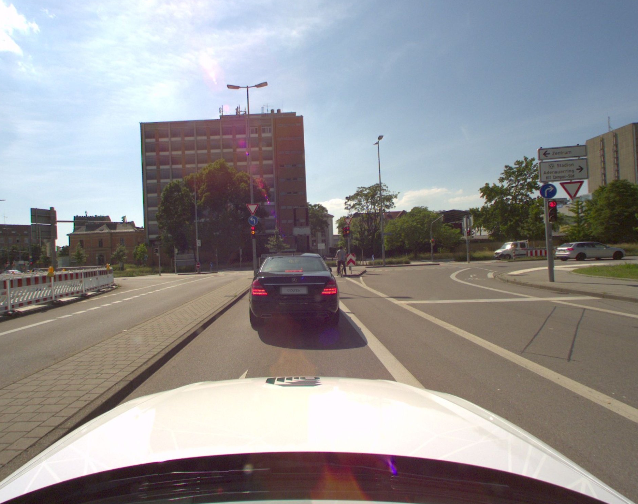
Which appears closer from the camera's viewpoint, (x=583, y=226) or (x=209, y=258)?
(x=583, y=226)

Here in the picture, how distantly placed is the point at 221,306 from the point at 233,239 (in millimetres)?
50870

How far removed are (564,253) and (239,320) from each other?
27.8 metres

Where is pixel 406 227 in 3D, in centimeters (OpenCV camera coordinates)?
(1257, -360, 5042)

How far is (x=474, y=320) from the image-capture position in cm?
739

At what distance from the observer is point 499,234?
191 ft

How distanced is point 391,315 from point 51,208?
28751 millimetres

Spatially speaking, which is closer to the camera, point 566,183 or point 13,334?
point 13,334

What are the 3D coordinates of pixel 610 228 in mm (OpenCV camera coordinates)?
(46700, -3813, 58448)

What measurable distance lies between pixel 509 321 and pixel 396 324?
239cm

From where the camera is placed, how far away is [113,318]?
315 inches

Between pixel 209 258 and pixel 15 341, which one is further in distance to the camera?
pixel 209 258

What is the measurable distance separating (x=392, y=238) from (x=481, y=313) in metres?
46.0

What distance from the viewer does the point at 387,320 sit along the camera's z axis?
7356 mm

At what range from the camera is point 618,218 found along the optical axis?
56817mm

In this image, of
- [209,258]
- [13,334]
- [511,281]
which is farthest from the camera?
[209,258]

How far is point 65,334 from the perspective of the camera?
6.42 metres

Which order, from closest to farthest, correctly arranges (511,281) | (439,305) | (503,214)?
(439,305)
(511,281)
(503,214)

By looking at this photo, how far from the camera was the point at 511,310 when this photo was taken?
8541 millimetres

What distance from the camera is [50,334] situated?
6411mm

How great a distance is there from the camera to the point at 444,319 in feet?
24.8

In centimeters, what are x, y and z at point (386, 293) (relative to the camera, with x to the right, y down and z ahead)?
(232, 147, 1207)

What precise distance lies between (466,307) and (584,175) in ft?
28.9
